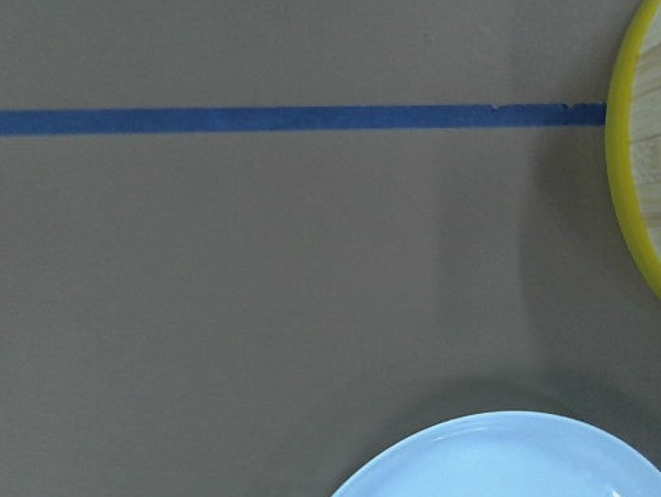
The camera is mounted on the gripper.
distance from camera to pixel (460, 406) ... 10.0 inches.
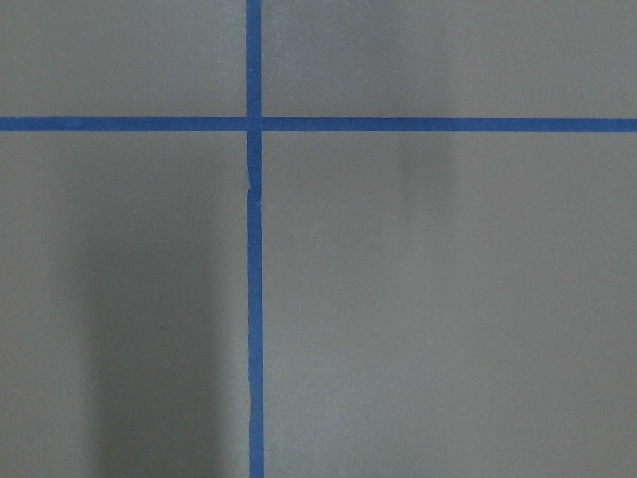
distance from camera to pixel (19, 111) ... 12.4 inches.
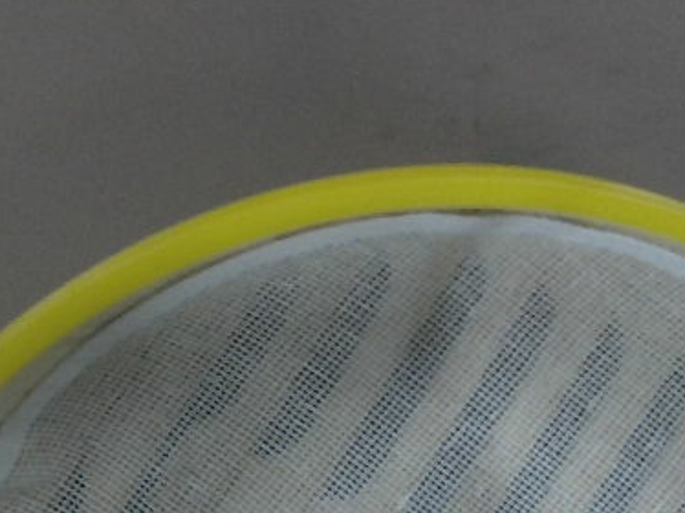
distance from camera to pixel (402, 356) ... 6.4 inches.
